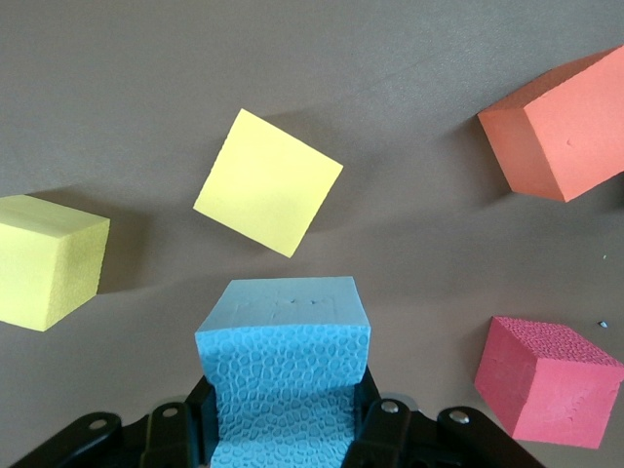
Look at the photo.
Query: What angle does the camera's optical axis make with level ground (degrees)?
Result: 78°.
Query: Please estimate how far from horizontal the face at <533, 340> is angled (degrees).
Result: 88°.
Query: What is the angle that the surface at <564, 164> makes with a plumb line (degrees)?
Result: 87°.
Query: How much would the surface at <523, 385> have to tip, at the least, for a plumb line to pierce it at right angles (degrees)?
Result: 88°.
